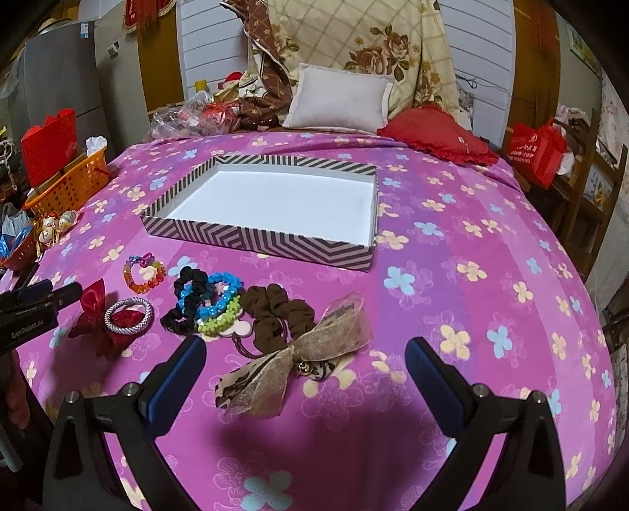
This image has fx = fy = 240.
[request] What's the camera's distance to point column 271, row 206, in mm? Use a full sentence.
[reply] Looking through the camera, point column 271, row 206 is about 353 mm away.
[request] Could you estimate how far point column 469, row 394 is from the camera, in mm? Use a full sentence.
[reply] The estimated depth of point column 469, row 394 from the camera is 59 mm.
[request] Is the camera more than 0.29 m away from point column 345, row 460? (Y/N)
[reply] N.
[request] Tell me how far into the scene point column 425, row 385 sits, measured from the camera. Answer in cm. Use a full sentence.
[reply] The depth of point column 425, row 385 is 8.3 cm.
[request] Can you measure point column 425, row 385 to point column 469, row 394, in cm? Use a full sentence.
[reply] From point column 425, row 385 to point column 469, row 394 it is 2.5 cm.
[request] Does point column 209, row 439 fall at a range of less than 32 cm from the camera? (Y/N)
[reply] Y.
